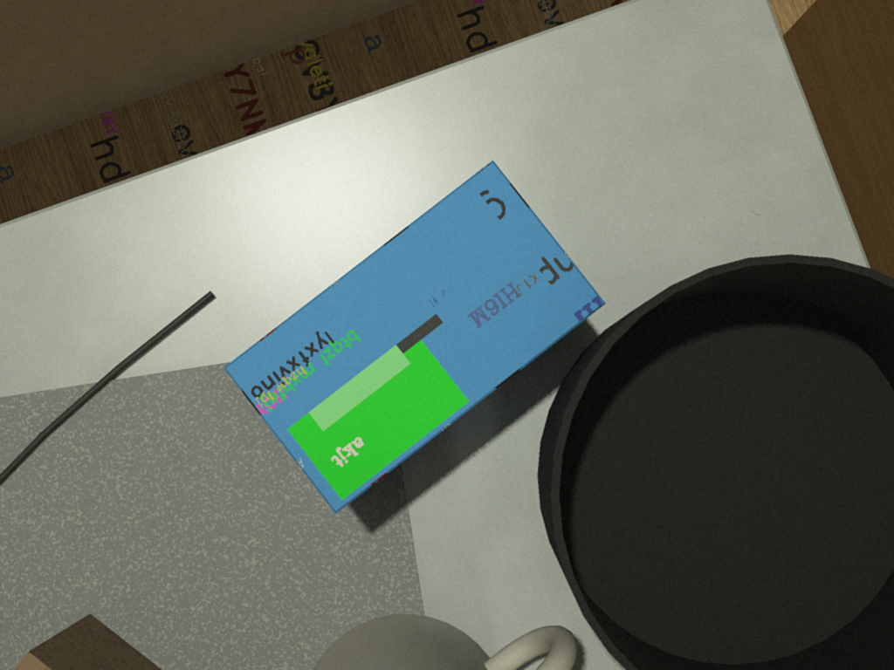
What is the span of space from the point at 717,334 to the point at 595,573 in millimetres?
115

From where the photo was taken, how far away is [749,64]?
1.706ft

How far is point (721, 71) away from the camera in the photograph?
1.706 ft

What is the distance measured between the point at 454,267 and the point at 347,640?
0.160 metres

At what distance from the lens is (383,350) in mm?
439

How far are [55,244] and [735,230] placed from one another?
0.296 metres

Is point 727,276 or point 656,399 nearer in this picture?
point 727,276

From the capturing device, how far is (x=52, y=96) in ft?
3.630

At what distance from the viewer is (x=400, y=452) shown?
17.22 inches

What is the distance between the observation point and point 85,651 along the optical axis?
1.535 ft

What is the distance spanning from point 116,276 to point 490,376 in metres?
0.182

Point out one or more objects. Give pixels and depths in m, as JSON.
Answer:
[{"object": "box", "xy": [414, 336], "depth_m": 0.439}]

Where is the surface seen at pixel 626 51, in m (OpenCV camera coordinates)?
(0.079, -0.125, 0.520)

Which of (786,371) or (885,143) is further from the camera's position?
(885,143)

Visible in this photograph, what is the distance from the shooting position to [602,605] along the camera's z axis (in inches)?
19.86

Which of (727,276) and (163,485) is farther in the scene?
(163,485)

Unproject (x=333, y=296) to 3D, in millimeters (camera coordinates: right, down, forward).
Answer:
(-42, -14, 440)

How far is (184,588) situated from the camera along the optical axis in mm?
507
